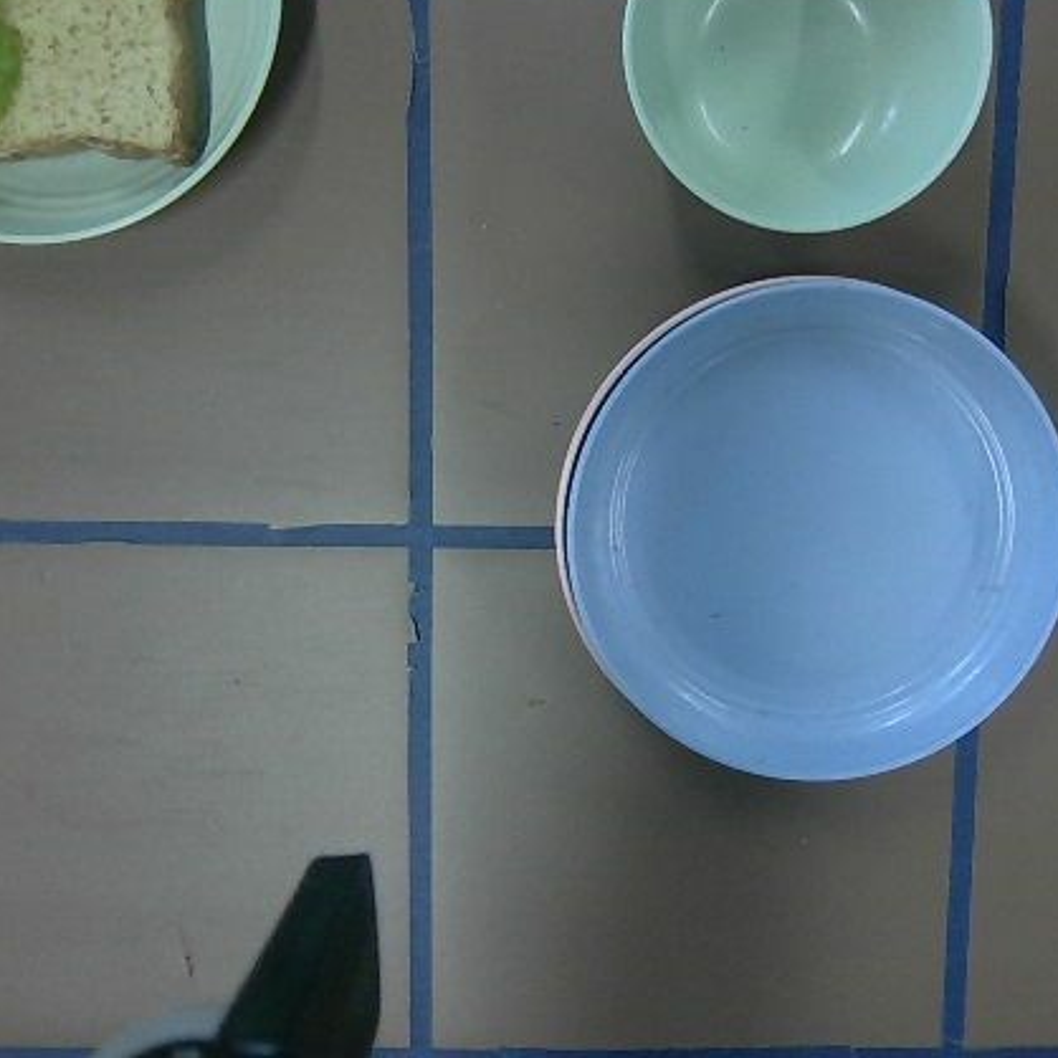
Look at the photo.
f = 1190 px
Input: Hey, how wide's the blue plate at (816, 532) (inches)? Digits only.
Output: 8.2
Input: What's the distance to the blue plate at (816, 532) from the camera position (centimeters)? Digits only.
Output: 49.9
